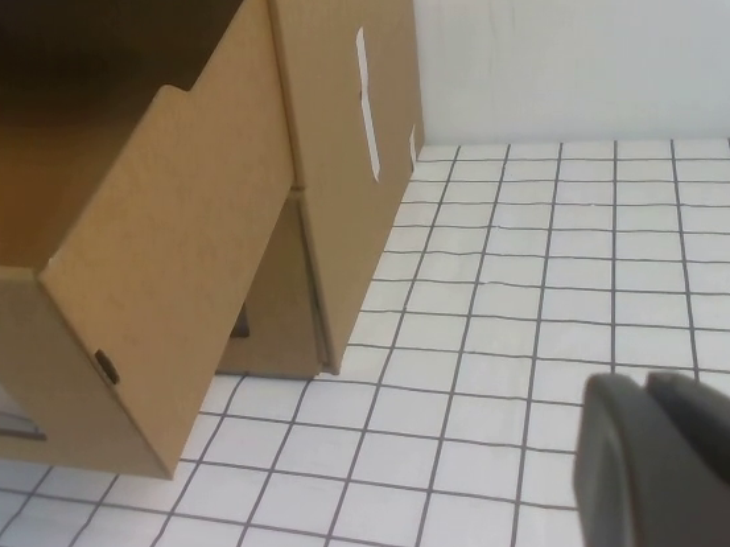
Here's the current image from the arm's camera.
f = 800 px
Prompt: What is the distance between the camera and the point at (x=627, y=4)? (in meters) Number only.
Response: 0.684

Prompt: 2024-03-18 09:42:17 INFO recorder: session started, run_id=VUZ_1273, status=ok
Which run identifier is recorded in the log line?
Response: The recorded run identifier is VUZ_1273.

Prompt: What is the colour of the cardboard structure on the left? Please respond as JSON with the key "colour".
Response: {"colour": "brown"}

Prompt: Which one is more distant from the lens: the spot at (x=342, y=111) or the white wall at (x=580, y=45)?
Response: white wall

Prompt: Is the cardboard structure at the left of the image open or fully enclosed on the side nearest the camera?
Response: It is open, with its interior visible.

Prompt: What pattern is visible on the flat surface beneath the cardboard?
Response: The surface bears a grid of dark lines.

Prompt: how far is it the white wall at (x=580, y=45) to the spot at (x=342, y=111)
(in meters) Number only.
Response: 0.292

